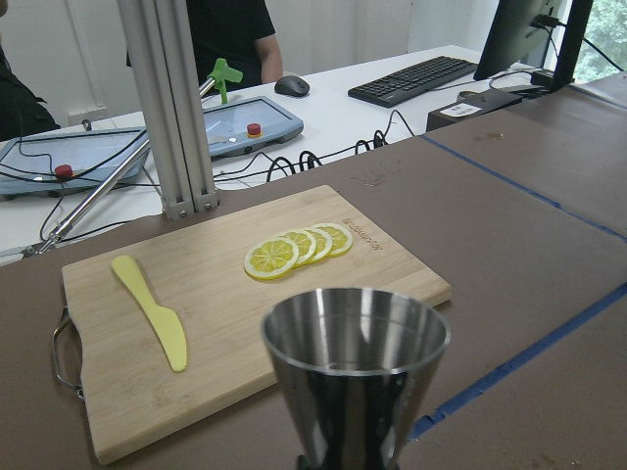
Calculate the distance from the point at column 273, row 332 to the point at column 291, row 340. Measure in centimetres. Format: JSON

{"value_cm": 1.1}

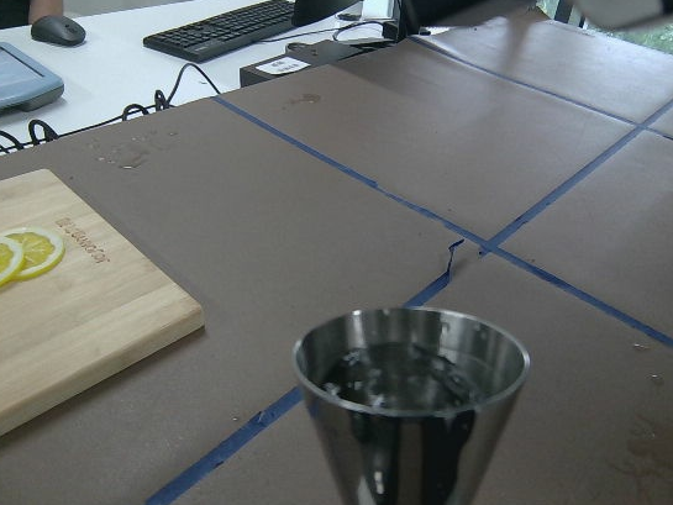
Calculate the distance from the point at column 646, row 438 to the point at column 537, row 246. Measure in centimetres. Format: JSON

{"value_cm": 20.0}

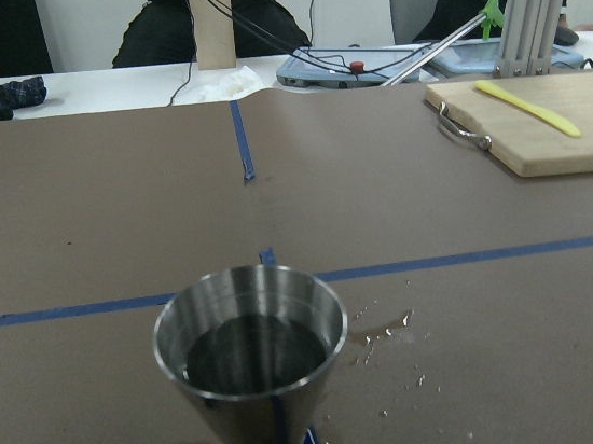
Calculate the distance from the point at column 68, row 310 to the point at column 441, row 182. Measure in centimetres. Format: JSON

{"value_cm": 30.9}

